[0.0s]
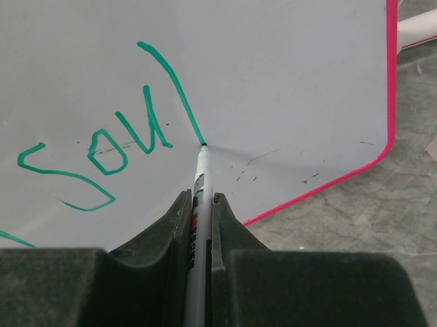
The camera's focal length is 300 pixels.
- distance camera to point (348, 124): 21.7 centimetres
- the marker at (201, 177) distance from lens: 15.6 centimetres
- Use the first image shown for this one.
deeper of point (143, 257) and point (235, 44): Point (235, 44)
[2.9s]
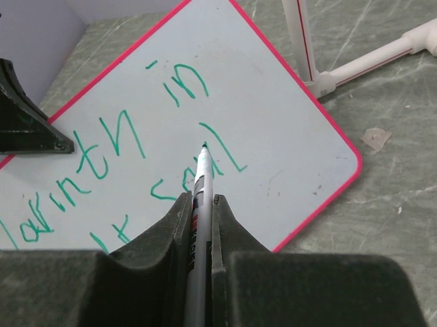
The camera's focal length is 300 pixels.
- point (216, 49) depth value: 33.9 centimetres
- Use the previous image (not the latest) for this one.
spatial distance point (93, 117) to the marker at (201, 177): 7.1 centimetres
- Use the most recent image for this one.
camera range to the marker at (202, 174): 16.1 centimetres
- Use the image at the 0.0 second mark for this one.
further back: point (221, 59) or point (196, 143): Point (196, 143)
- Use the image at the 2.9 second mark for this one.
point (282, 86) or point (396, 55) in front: Point (282, 86)
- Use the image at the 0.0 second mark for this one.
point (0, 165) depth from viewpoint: 17.3 centimetres
